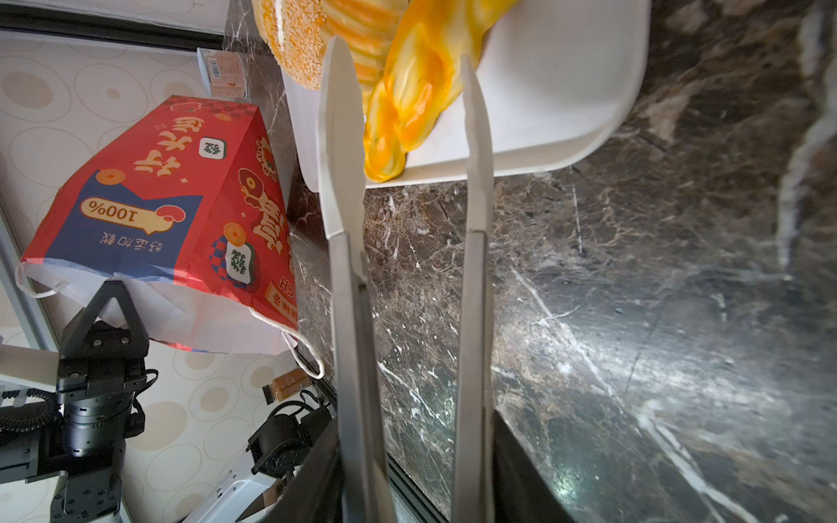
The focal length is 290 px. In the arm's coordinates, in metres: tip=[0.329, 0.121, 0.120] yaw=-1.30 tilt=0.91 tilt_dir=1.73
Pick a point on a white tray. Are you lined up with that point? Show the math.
White tray: pixel (562, 64)
Going straight down, the gripper lands at: (575, 309)
Gap right in the image: about -0.024 m
Gap up in the image: about 0.109 m
Image right, in the arm's axes = (cos(yaw), sin(yaw)) = (cos(-1.30), sin(-1.30)) = (0.267, -0.964)
Image up, in the arm's axes = (-sin(yaw), cos(yaw)) = (0.964, 0.267)
Move = gap right * image right + gap up * image up = -0.024 * (0.267, -0.964) + 0.109 * (0.964, 0.267) = (0.099, 0.052) m
Target = tip + move = (0.329, 0.121) + (0.099, 0.052) = (0.428, 0.173) m
Distance to move = sqrt(0.099^2 + 0.052^2) = 0.112 m
Lined up (within 0.02 m)? 0.112 >= 0.02, so no
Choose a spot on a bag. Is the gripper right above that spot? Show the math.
Bag: pixel (167, 216)
Going straight down, the gripper lands at: (575, 309)
Gap right in the image: about -0.316 m
Gap up in the image: about 0.013 m
Image right, in the arm's axes = (cos(yaw), sin(yaw)) = (cos(-1.30), sin(-1.30)) = (0.267, -0.964)
Image up, in the arm's axes = (-sin(yaw), cos(yaw)) = (0.964, 0.267)
Move = gap right * image right + gap up * image up = -0.316 * (0.267, -0.964) + 0.013 * (0.964, 0.267) = (-0.072, 0.308) m
Target = tip + move = (0.329, 0.121) + (-0.072, 0.308) = (0.257, 0.429) m
Distance to move = sqrt((-0.072)^2 + 0.308^2) = 0.316 m
Lined up (within 0.02 m)? 0.316 >= 0.02, so no
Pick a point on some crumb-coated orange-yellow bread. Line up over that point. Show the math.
Crumb-coated orange-yellow bread: pixel (297, 24)
Going straight down, the gripper lands at: (575, 309)
Gap right in the image: about -0.207 m
Gap up in the image: about 0.153 m
Image right, in the arm's axes = (cos(yaw), sin(yaw)) = (cos(-1.30), sin(-1.30)) = (0.267, -0.964)
Image up, in the arm's axes = (-sin(yaw), cos(yaw)) = (0.964, 0.267)
Move = gap right * image right + gap up * image up = -0.207 * (0.267, -0.964) + 0.153 * (0.964, 0.267) = (0.092, 0.240) m
Target = tip + move = (0.329, 0.121) + (0.092, 0.240) = (0.421, 0.361) m
Distance to move = sqrt(0.092^2 + 0.240^2) = 0.257 m
Already lined up (within 0.02 m)? 0.257 >= 0.02, so no
